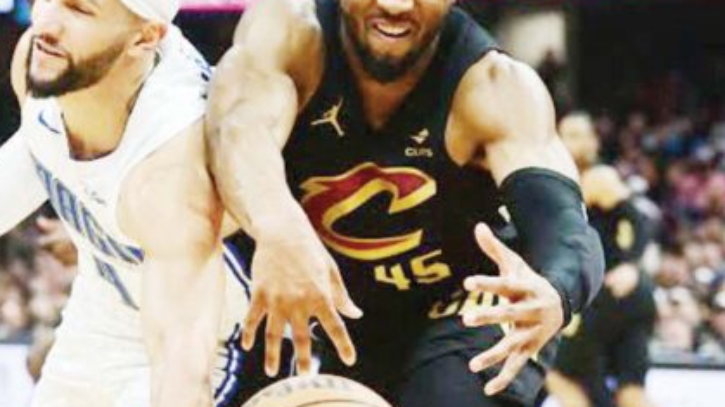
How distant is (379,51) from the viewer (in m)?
3.95

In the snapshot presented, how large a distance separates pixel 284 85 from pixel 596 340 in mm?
5103

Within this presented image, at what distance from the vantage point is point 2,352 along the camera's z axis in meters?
12.5

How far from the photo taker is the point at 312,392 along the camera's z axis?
358 centimetres

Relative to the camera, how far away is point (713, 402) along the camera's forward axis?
10088 mm

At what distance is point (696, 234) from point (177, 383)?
10.9 m

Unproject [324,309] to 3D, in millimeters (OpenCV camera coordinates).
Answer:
(-69, 190, 3492)

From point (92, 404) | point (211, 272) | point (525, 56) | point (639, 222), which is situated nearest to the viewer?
point (211, 272)

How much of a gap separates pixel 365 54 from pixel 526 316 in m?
0.82

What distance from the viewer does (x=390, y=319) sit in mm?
4219

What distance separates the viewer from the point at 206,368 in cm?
356

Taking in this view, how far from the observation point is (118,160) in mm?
4026

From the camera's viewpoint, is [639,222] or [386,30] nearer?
[386,30]

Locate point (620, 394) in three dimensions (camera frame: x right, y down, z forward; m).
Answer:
(1.18, 0.87, 8.95)

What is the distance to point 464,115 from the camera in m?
4.04

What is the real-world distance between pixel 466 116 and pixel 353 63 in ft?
0.87

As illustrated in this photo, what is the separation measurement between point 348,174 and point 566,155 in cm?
46

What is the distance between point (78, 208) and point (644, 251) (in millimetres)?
5177

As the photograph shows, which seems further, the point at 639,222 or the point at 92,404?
the point at 639,222

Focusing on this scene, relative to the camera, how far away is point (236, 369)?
425cm

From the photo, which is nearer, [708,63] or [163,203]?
[163,203]

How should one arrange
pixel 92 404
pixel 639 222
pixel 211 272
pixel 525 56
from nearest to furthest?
1. pixel 211 272
2. pixel 92 404
3. pixel 639 222
4. pixel 525 56

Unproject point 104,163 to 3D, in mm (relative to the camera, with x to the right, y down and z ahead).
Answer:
(-543, -84, 4059)
